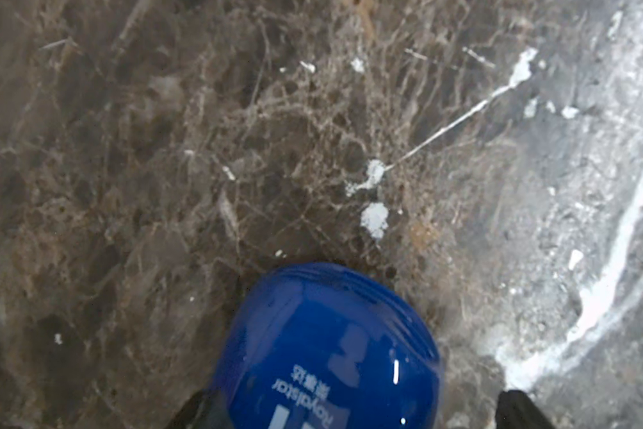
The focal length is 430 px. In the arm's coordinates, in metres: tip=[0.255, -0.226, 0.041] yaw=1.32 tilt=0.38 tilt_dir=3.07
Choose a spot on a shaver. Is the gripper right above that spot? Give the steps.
Shaver: at (323, 342)
Going straight down, the gripper lands at: (360, 407)
Offset right in the image ≈ -0.008 m
Offset up in the image ≈ 0.012 m
Image right, in the arm's axes = (cos(yaw), sin(yaw)) = (cos(1.32), sin(1.32)) = (0.248, 0.969)
Image up, in the arm's axes = (-sin(yaw), cos(yaw)) = (-0.969, 0.248)
Move = offset right · image right + offset up · image up = -0.008 · (0.248, 0.969) + 0.012 · (-0.969, 0.248) = (-0.014, -0.005) m
Goal = tip + move = (0.255, -0.226) + (-0.014, -0.005) = (0.241, -0.231) m
Length of the move = √((-0.014)² + (-0.005)²) = 0.015 m
Lined up (within 0.02 m)? 0.015 < 0.02, so yes
